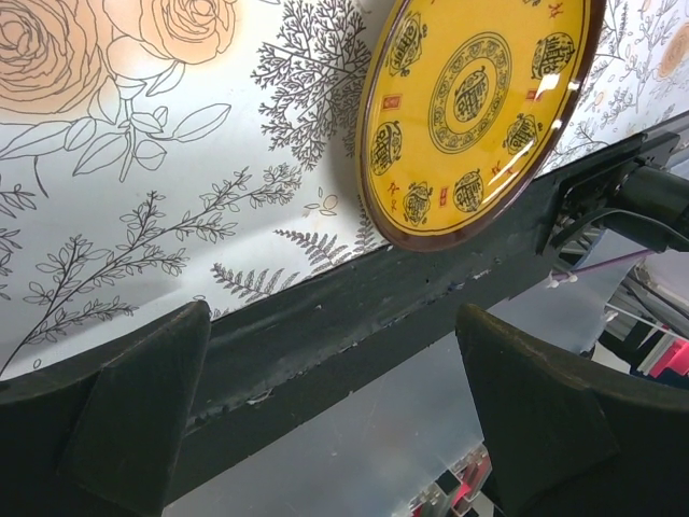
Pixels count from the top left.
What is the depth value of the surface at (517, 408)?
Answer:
approx. 10.1 cm
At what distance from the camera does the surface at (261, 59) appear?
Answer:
approx. 13.3 cm
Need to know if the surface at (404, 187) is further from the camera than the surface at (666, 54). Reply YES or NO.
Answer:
NO
